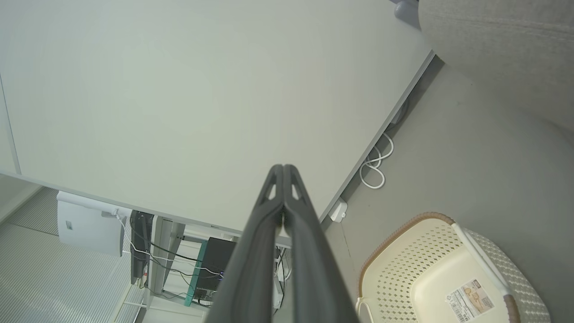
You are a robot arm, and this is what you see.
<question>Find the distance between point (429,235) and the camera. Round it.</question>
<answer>0.44 metres</answer>
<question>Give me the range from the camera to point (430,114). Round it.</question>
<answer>0.66 metres</answer>
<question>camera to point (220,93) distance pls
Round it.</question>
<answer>0.65 metres</answer>
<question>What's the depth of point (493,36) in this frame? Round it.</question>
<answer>0.21 metres</answer>
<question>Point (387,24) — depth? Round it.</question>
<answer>0.58 metres</answer>
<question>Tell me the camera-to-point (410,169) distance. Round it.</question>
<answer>0.67 metres</answer>
